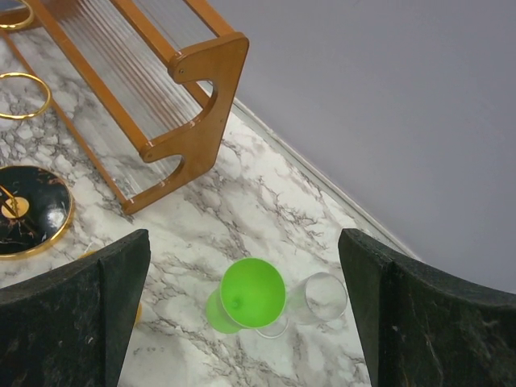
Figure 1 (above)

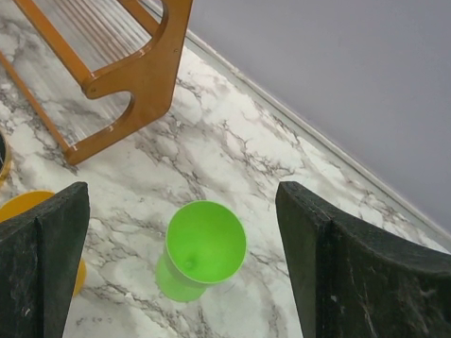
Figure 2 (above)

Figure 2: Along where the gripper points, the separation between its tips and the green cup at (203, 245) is 10.9 cm.
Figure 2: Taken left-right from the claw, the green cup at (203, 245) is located 1.3 cm right.
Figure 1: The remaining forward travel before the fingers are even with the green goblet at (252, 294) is 9.8 cm.
